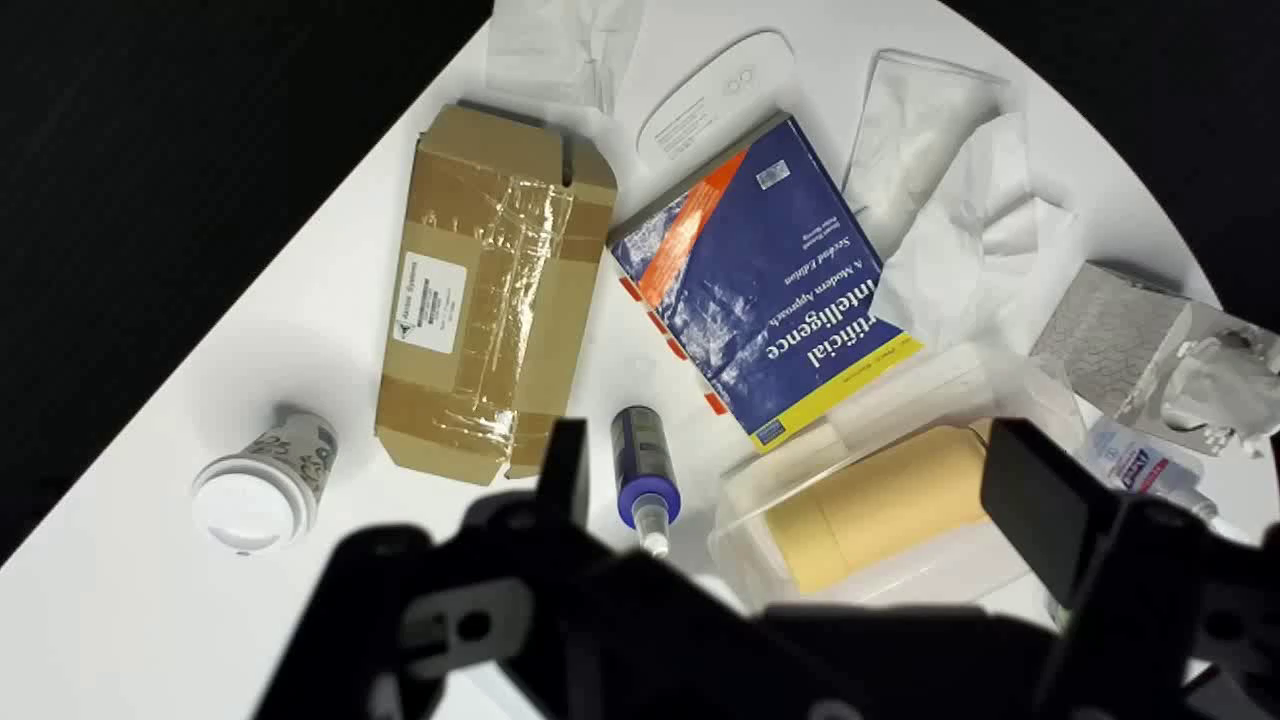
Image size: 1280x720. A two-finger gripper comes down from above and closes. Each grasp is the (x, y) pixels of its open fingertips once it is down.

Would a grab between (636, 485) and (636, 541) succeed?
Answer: Yes

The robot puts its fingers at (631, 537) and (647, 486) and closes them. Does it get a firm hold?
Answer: Yes

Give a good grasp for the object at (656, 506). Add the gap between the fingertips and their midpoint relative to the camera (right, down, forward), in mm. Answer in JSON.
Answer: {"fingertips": [[608, 499], [695, 520]], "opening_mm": 69, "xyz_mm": [5, 110, 551]}

